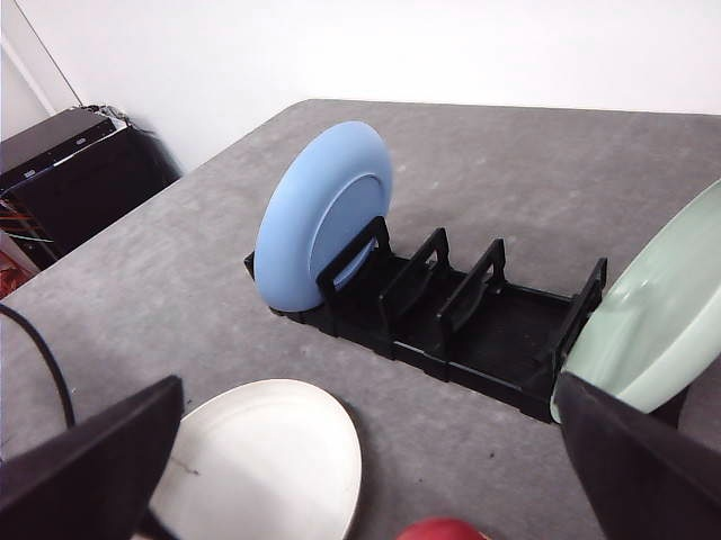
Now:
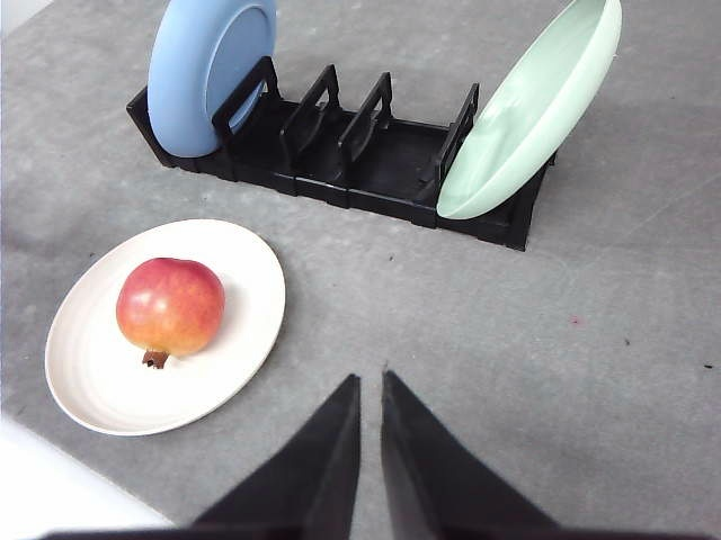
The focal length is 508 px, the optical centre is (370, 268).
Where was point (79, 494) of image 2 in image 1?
out of view
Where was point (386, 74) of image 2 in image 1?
[499, 241]
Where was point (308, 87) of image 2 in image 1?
[420, 243]
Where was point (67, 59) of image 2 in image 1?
[216, 204]
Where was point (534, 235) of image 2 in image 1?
hidden
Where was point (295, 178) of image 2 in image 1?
[393, 341]
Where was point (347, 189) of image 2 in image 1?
[447, 361]
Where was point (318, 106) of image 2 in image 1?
[427, 264]
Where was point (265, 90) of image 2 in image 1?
[376, 246]
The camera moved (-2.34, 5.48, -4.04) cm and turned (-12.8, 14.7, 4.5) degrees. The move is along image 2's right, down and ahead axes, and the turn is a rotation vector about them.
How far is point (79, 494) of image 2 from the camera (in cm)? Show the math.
Match in image 1: out of view, so can't triangulate
Estimated depth ≈ 36.9 cm
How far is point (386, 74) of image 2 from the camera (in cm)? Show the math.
Match in image 1: (499, 241)
Lens distortion: small
With the camera's turn undone = (499, 241) rotated by (12.8, -14.7, -4.5) degrees = (361, 121)
Parallax in y = 121 - 74 = 47 px
Pixels from centre = 121 - 268 = -147 px
Depth = (focal length * move down - pixels from centre * move ahead) / parallax = (508 * 5.48 - (-147) * (-4.04)) / 47 = (2783.84 - 593.88) / 47 = 2189.96 / 47 = 46.6 cm
